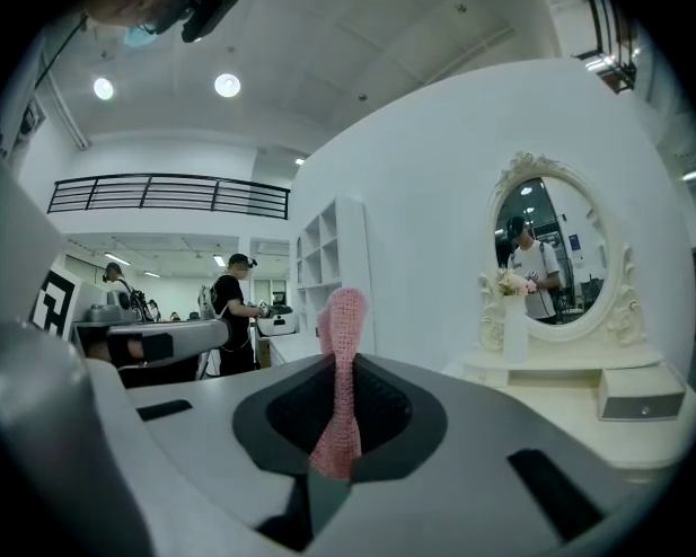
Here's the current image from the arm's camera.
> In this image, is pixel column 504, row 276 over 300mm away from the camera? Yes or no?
Yes.
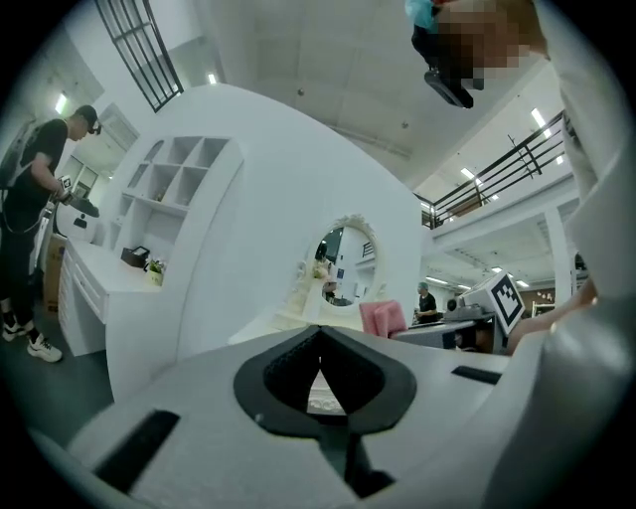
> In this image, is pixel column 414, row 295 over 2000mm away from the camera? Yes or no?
No.
